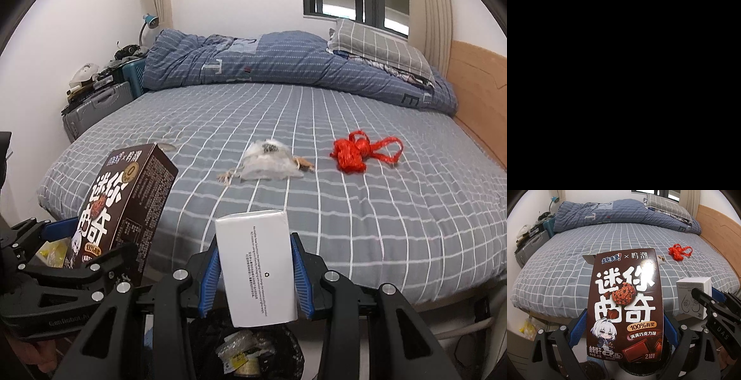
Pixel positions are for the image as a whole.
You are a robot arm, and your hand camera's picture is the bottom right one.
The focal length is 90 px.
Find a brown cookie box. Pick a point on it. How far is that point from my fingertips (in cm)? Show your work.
Where the fingertips would meet: at (622, 309), depth ≈ 13.1 cm
Brown cookie box: at (624, 300), depth ≈ 9.9 cm
Forward = object depth - fingertip depth = 9.9 - 13.1 = -3.2 cm
Right of the fingertips ≈ 0.1 cm
Down from the fingertips ≈ -1.9 cm
Total distance = √(forward² + right² + down²) = √((-3.2)² + 0.1² + (-1.9)²) = 3.7 cm
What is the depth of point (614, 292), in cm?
10.4
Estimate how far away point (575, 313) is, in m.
0.235
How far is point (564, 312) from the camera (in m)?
0.235
